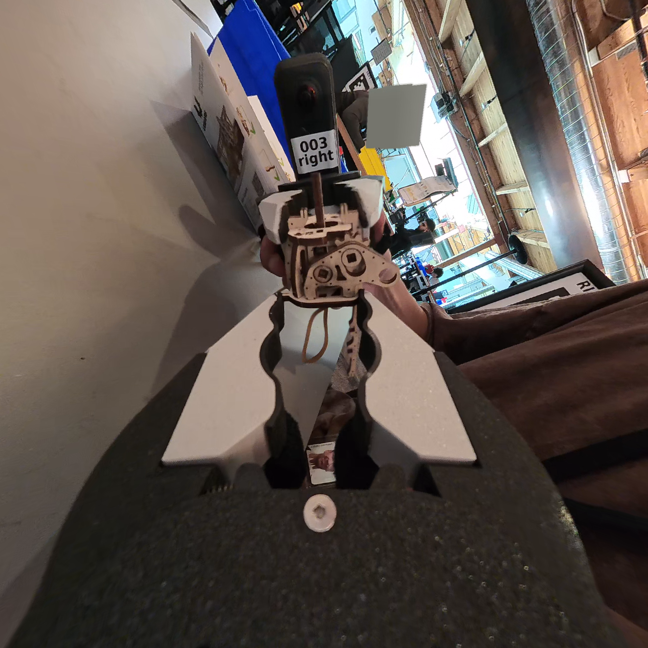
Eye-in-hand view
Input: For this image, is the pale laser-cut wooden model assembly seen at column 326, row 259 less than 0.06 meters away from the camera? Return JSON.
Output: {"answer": false}
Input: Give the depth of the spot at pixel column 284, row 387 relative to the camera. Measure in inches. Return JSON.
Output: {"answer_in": 10.4}
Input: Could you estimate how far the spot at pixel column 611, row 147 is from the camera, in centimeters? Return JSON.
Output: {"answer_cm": 306.4}
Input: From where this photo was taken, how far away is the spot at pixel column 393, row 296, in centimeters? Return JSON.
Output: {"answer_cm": 36.6}
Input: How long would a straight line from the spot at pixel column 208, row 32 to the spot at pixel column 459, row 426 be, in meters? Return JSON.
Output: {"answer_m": 0.741}
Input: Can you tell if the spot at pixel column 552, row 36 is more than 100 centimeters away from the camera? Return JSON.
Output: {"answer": true}
